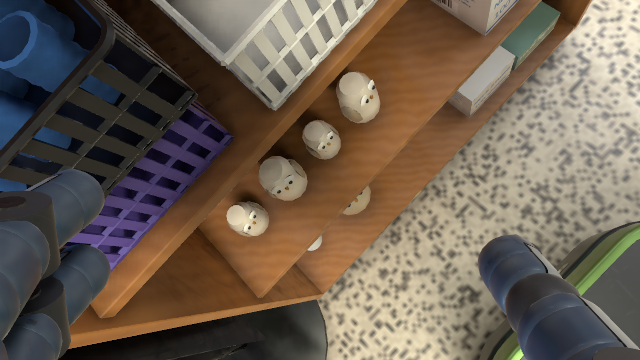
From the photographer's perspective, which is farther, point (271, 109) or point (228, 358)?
point (228, 358)

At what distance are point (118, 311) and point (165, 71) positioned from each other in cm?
20.6

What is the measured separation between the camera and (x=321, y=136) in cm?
55.3

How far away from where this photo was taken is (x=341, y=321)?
96.9 centimetres

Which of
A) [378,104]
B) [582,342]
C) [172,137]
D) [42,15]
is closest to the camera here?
[582,342]

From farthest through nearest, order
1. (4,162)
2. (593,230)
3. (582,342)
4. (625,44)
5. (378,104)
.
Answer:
(625,44) > (593,230) > (378,104) > (4,162) > (582,342)

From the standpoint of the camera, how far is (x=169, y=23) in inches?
14.34

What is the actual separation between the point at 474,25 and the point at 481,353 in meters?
0.618

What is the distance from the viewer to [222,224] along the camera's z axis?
0.644 m

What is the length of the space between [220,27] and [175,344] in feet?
1.134

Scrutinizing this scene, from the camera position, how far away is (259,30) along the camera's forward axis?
24.3cm

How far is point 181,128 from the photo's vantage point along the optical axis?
0.895 feet

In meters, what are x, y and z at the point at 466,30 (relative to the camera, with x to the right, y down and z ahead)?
(0.207, -0.211, 0.607)

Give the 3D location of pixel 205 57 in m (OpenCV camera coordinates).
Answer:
(-0.092, -0.099, 0.347)

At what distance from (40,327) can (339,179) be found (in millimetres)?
526

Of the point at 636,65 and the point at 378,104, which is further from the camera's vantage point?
the point at 636,65

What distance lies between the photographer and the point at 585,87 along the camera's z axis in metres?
0.937

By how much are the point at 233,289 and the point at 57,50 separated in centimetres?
40.3

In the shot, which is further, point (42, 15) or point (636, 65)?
point (636, 65)

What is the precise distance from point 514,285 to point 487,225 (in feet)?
2.892

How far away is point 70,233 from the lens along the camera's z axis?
0.104 m

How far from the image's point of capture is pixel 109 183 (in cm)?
25.3

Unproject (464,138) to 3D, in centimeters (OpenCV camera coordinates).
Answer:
(30.4, -8.7, 90.3)
